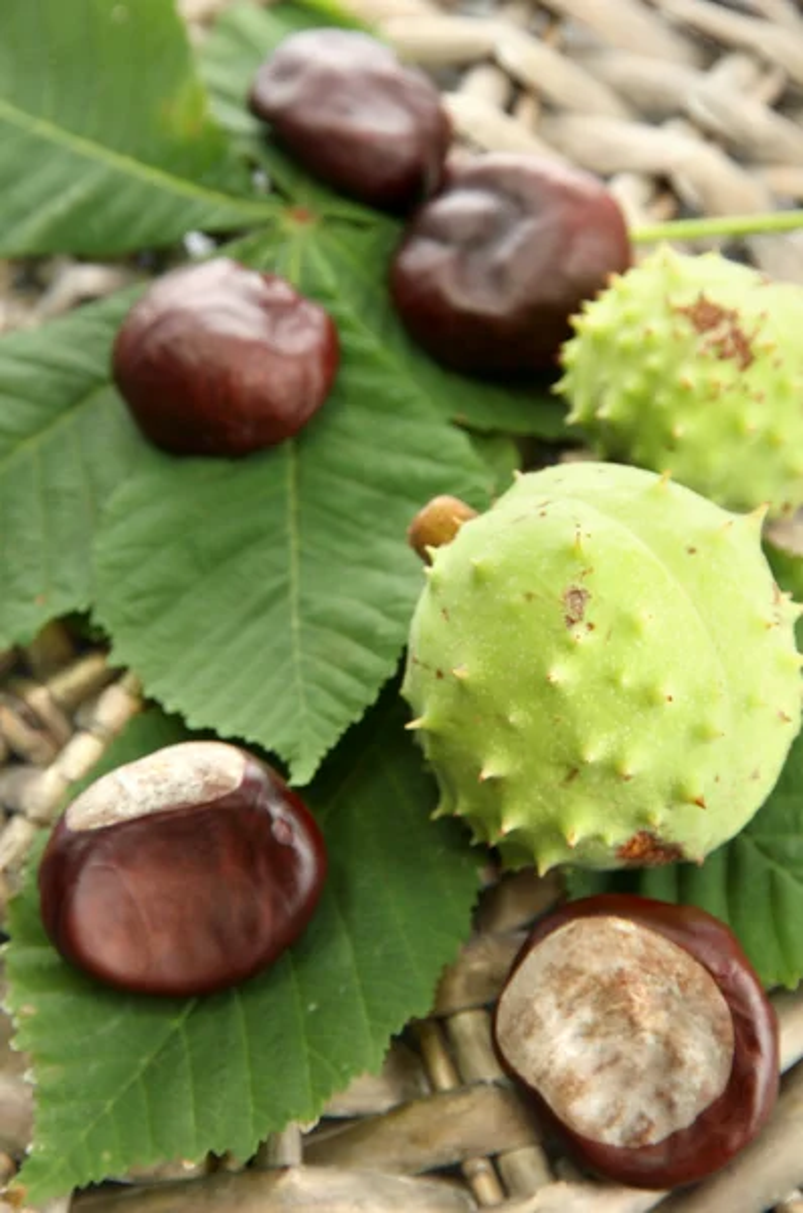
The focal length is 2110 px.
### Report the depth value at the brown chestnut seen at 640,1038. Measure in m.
Approximately 0.227 m.

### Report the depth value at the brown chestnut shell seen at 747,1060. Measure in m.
Approximately 0.221 m.

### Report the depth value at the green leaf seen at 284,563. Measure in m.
Approximately 0.260 m.

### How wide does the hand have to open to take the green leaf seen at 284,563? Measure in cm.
4.9 cm wide.

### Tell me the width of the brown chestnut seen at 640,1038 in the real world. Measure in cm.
About 3.2 cm across.

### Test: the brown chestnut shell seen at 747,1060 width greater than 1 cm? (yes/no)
yes

